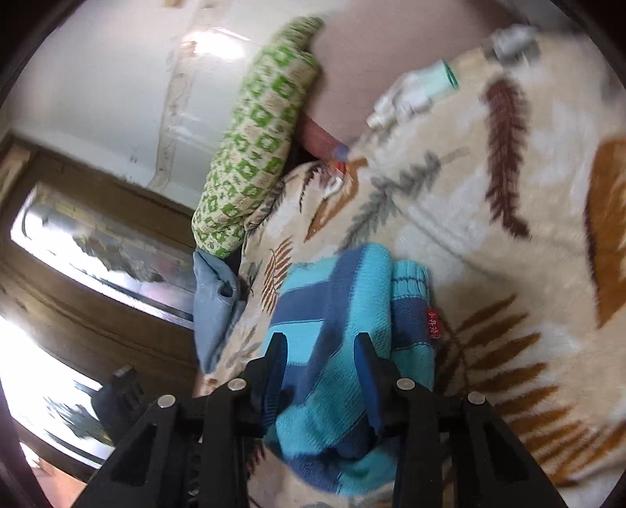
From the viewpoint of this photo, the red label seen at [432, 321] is 142mm away.
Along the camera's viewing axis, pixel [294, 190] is 510mm out.
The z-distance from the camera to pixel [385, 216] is 254mm.
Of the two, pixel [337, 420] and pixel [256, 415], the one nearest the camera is pixel [256, 415].
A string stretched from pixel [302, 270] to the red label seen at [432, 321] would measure 140mm.
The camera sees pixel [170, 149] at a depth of 873mm.
